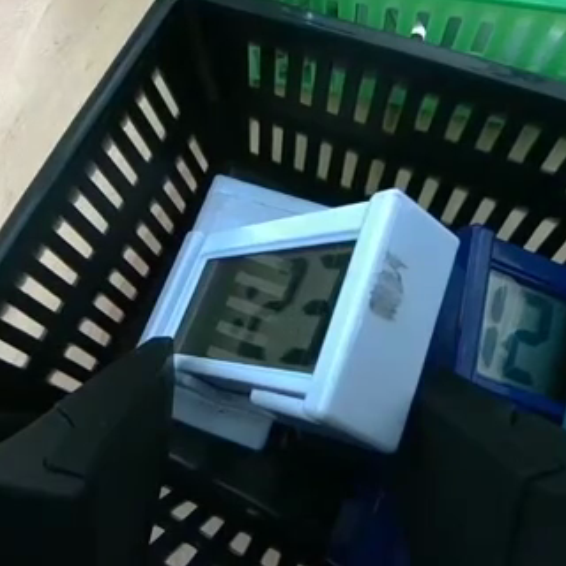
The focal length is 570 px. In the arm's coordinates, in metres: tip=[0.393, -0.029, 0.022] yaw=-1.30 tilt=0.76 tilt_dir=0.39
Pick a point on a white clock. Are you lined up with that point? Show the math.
White clock: pixel (310, 315)
Where the gripper would land if lowered straight down: (270, 356)
Gap right in the image ≈ 0.008 m
Gap up in the image ≈ 0.001 m
Image right, in the arm's axes = (cos(yaw), sin(yaw)) = (cos(-1.30), sin(-1.30)) = (0.267, -0.964)
Image up, in the arm's axes = (-sin(yaw), cos(yaw)) = (0.964, 0.267)
Move = gap right × image right + gap up × image up = 0.008 × (0.267, -0.964) + 0.001 × (0.964, 0.267) = (0.003, -0.007) m
New position = tip + move = (0.393, -0.029) + (0.003, -0.007) = (0.396, -0.036) m
Length of the move = √(0.003² + (-0.007)²) = 0.008 m
Lined up (within 0.02 m)? 0.008 < 0.02, so yes
